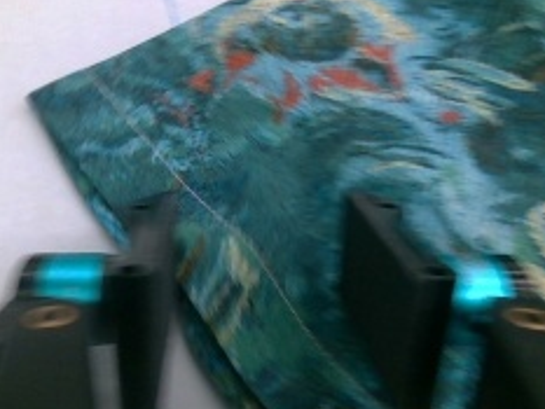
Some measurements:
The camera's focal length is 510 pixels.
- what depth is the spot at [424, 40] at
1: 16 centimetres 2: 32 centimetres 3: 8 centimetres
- 1
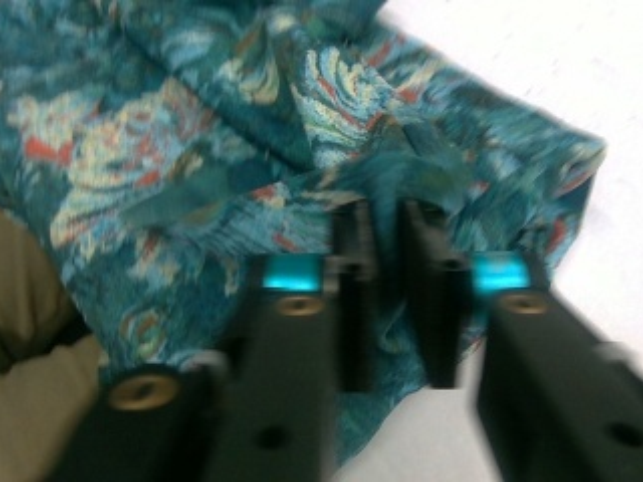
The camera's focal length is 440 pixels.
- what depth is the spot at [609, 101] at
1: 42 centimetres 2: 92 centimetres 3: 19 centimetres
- 3
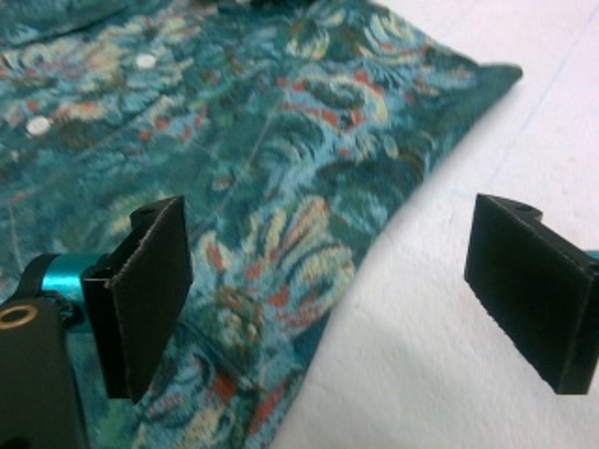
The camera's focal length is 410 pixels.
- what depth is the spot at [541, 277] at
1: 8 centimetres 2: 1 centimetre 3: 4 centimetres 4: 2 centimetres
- 1
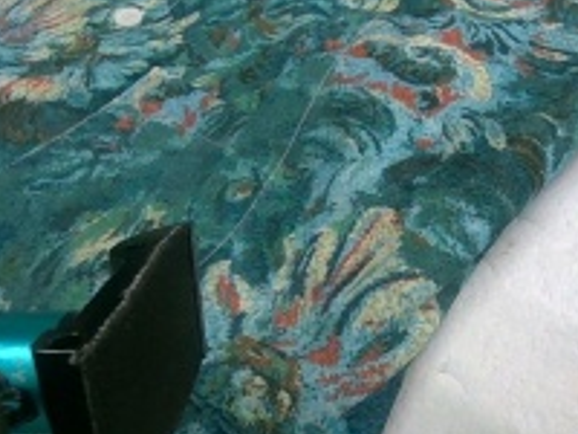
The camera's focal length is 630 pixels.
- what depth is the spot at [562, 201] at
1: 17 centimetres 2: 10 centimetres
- 1
